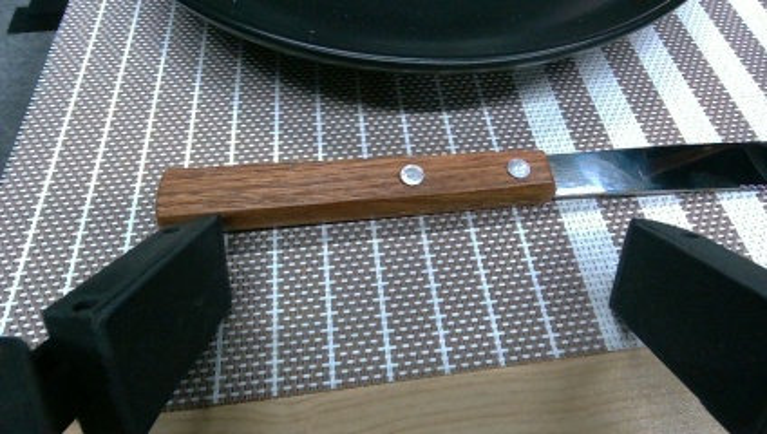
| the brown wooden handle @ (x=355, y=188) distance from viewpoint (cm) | 9.6 |
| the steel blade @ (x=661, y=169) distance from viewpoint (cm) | 10.7 |
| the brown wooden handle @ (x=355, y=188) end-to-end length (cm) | 9.7 |
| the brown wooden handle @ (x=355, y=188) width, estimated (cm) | 1.5 |
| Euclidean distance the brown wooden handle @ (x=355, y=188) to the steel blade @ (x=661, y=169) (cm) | 8.4 |
